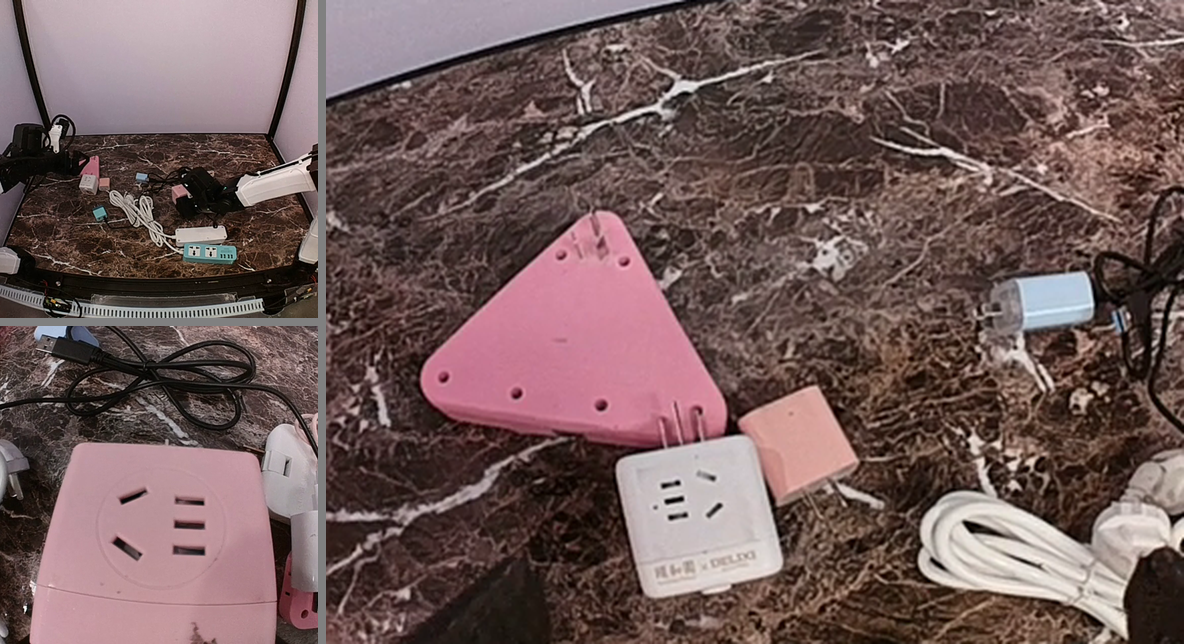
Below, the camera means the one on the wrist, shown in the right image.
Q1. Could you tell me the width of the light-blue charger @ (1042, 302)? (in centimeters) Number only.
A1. 2.9

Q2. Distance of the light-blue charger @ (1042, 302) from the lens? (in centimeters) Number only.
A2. 33.5

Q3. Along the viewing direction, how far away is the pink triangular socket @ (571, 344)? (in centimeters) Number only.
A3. 30.8

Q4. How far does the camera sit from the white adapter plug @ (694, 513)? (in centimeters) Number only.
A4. 24.5

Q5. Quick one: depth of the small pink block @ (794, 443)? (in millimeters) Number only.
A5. 300

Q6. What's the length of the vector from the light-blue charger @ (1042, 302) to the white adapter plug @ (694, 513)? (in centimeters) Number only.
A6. 19.6

